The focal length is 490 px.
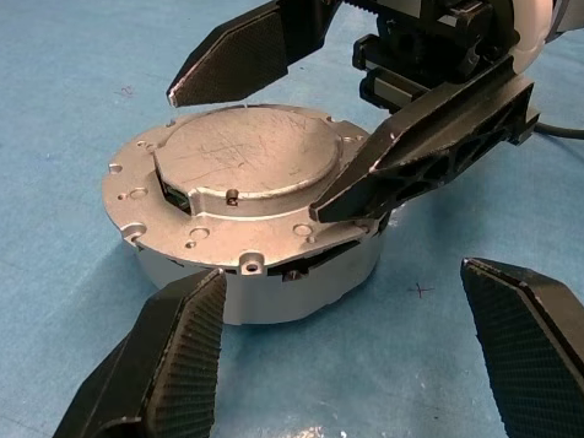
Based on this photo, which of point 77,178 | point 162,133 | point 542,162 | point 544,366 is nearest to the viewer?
point 544,366

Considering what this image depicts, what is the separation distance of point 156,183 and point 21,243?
0.211 feet

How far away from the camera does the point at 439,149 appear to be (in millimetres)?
127

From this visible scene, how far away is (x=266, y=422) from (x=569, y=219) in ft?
0.53

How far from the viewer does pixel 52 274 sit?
0.547 ft

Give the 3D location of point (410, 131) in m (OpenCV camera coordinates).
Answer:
(0.031, -0.023, 0.125)

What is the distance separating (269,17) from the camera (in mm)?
166

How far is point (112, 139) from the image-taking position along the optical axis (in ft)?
0.72

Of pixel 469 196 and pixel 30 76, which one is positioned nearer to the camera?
pixel 469 196

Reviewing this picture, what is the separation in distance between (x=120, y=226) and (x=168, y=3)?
25.2 cm

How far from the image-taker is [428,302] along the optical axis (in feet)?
0.57

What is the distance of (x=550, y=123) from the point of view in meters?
0.27

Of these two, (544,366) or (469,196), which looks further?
(469,196)

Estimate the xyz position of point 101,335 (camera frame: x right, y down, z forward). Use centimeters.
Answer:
(-6.0, 3.7, 15.2)

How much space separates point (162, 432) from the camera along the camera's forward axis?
0.07m

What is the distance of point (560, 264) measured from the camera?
0.19 meters

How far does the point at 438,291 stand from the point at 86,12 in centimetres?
28.0
